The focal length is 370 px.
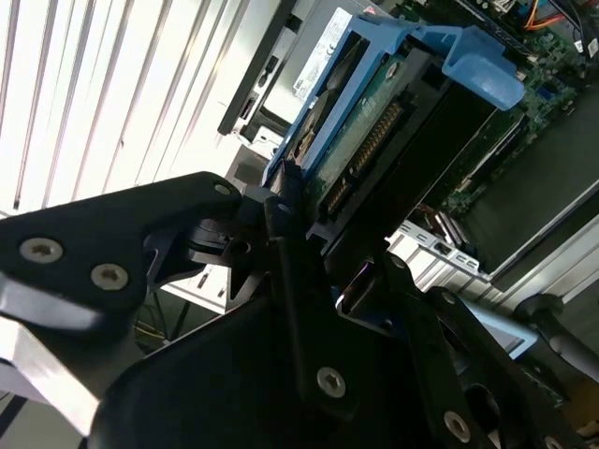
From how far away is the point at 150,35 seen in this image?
45.4 centimetres

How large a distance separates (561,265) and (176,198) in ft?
2.304

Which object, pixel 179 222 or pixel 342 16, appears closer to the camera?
pixel 179 222

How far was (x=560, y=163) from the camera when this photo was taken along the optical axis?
416 millimetres

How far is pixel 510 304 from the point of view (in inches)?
26.03

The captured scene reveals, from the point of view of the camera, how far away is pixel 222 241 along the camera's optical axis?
110 millimetres

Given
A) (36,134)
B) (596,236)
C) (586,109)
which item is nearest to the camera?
(586,109)

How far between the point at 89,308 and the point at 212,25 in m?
0.466

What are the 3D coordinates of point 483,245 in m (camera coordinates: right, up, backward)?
(0.232, -0.029, -0.462)

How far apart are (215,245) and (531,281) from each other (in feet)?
2.234

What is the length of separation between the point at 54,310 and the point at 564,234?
0.446 m

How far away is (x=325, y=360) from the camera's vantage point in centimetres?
6.8

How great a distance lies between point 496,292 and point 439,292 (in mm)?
613

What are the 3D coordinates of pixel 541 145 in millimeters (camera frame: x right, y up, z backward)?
(309, 98, -466)

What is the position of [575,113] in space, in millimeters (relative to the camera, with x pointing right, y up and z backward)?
(333, 131, -441)

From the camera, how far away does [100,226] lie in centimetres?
7.7

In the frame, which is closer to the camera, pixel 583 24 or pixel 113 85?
pixel 583 24

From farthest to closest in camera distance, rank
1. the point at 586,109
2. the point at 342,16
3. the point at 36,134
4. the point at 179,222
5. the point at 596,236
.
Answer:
the point at 596,236 > the point at 36,134 > the point at 586,109 > the point at 342,16 > the point at 179,222

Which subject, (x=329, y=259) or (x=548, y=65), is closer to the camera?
(x=329, y=259)

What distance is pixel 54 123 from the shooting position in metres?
0.518

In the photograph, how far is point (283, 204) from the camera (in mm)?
121

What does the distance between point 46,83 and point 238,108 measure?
33.7cm

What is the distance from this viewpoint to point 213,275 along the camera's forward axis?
651 mm
